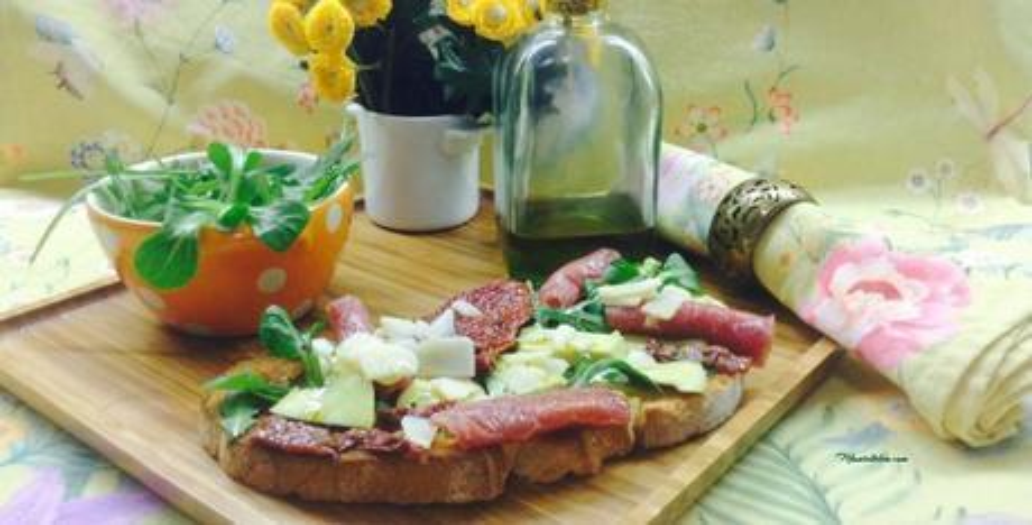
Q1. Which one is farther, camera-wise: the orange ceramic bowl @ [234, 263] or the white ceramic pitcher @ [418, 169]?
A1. the white ceramic pitcher

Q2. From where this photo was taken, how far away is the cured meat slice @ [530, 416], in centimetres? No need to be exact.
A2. around 67 centimetres

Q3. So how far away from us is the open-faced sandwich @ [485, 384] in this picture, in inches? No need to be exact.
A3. around 28 inches

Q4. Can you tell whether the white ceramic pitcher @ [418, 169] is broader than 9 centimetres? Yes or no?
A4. no

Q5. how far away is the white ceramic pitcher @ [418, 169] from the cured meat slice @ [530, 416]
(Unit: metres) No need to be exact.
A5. around 0.26 metres

